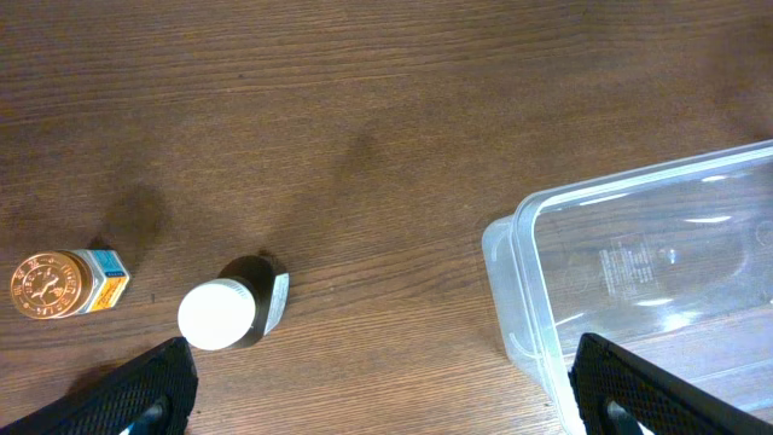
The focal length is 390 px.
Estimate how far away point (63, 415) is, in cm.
6.1
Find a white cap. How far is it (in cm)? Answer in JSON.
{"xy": [215, 314], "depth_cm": 17.2}
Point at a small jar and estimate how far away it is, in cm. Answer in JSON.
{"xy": [68, 283], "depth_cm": 22.3}
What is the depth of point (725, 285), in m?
0.31
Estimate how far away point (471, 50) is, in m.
0.32
